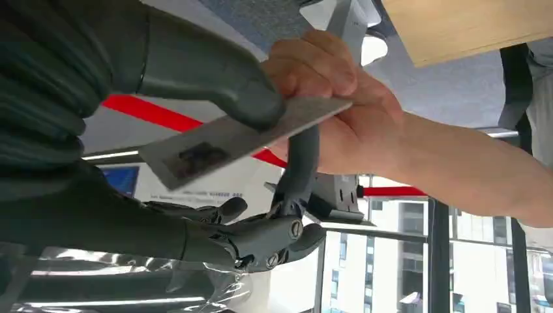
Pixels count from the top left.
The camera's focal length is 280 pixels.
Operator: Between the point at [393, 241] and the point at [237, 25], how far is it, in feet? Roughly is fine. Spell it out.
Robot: ten feet
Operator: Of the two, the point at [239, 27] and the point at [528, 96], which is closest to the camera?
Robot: the point at [528, 96]
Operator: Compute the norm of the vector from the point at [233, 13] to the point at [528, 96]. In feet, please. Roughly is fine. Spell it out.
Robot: four feet
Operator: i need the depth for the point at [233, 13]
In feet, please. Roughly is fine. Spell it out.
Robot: five feet
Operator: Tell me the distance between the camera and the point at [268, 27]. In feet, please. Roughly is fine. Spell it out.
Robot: five feet
